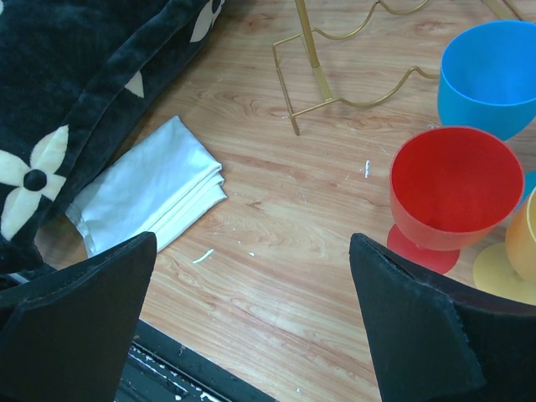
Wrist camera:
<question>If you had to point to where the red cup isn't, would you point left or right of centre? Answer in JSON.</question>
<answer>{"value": "left"}</answer>
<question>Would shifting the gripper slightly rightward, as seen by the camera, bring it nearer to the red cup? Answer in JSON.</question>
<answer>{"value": "yes"}</answer>
